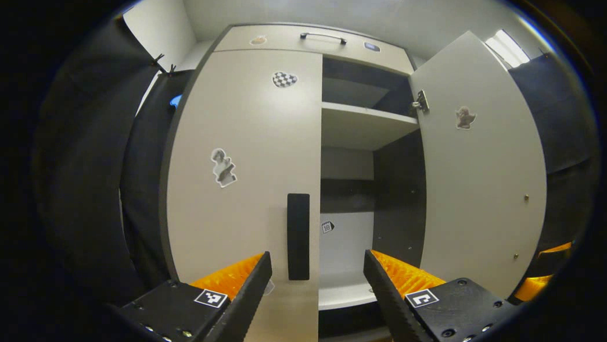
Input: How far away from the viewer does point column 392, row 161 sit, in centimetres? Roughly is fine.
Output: The depth is 45 centimetres.
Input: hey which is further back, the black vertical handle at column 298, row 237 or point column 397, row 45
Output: Point column 397, row 45 is further away.
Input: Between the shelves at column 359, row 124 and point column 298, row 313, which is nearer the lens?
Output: It's point column 298, row 313.
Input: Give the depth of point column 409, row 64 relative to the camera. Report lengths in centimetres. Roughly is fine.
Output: Somewhere near 35 centimetres.
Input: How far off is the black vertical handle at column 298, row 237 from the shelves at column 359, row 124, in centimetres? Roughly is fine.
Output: About 28 centimetres apart.
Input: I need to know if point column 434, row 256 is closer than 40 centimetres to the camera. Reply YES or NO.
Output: YES
